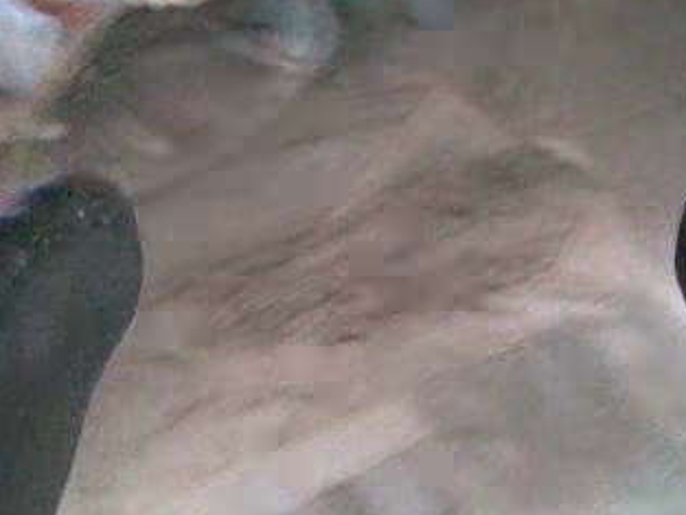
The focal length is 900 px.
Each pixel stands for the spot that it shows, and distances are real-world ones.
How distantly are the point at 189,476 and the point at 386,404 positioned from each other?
218mm

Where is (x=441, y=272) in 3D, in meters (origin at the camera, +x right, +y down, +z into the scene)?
(0.117, 0.017, 1.066)

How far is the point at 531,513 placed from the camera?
2.834ft

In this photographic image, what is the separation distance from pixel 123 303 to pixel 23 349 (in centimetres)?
2.8

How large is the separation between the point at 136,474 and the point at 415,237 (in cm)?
42.4

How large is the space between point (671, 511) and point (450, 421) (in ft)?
0.74

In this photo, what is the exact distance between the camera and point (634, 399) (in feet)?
3.00

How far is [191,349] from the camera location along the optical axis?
1063 millimetres

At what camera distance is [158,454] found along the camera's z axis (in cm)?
97.5

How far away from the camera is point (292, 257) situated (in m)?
1.13

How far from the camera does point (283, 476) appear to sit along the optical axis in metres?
0.93

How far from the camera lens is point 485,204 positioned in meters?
1.13

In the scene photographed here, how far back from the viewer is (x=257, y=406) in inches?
38.98

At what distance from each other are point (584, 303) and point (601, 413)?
137 millimetres

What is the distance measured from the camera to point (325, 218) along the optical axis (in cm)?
116.7

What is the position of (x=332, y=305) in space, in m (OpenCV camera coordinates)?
(-0.013, 0.055, 1.065)

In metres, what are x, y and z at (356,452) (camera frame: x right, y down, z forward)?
(0.014, 0.197, 0.933)

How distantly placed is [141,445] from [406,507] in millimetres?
298
